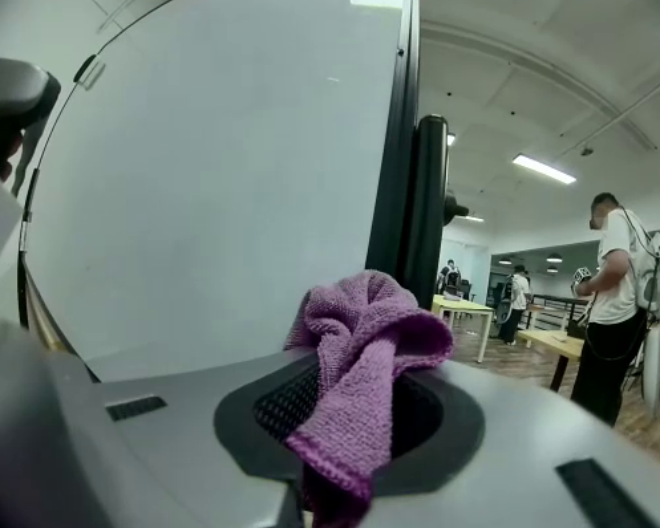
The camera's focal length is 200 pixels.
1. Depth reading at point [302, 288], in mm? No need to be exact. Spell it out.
One hundred thirty-one millimetres
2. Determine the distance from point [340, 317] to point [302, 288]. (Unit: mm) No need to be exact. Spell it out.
Thirty-eight millimetres
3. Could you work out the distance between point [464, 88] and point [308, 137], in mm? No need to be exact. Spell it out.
Three thousand two hundred fifty-three millimetres
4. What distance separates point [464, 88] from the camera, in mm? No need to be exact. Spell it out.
One thousand seven hundred thirty-five millimetres
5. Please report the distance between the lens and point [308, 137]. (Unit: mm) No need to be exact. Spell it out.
One hundred thirty-two millimetres
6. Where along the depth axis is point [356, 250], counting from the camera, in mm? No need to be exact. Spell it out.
One hundred twenty-seven millimetres
